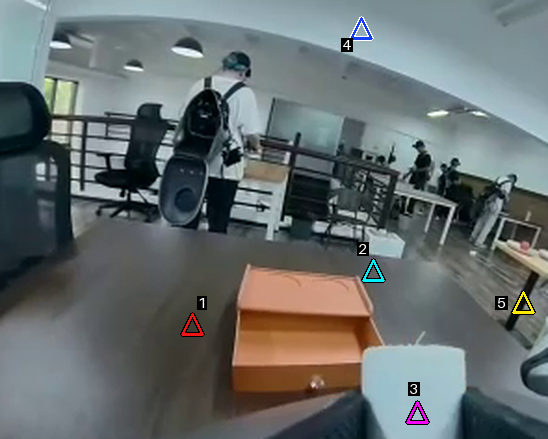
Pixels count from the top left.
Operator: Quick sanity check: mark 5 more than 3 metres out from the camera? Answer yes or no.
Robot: no
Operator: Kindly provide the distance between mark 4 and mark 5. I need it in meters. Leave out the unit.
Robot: 3.255
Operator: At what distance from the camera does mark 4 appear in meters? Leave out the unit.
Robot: 2.831
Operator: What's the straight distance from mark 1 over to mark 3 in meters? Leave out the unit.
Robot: 0.532
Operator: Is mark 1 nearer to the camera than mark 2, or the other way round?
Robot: mark 1
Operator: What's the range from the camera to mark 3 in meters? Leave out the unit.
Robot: 0.072
